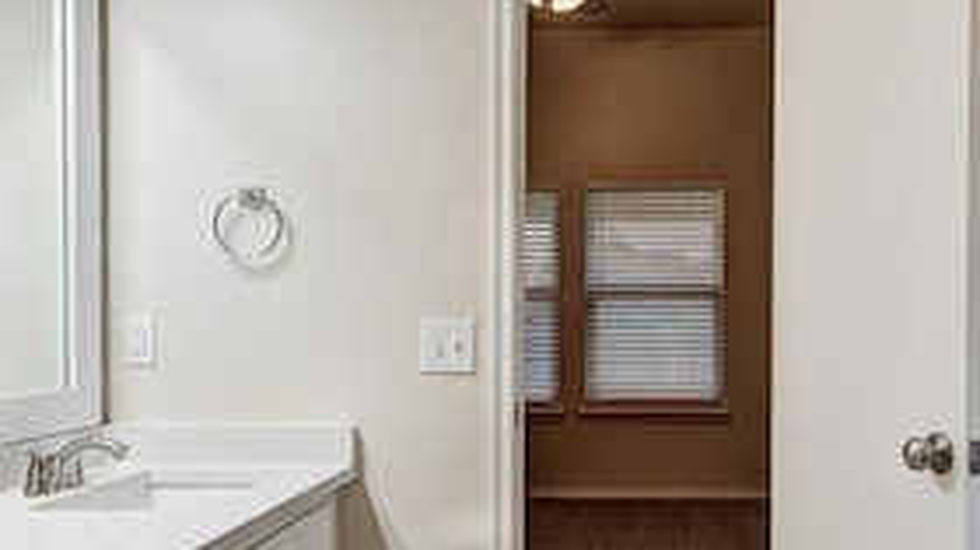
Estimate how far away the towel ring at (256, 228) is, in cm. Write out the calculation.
Edges: (250, 185), (250, 272)
True size: about 19.2 cm
Size in the image = 272 - 185 = 87 px
Focal length: about 930 px
Distance = focal length * true size / size in the image = 930 * 19.2 / 87 = 205.2 cm
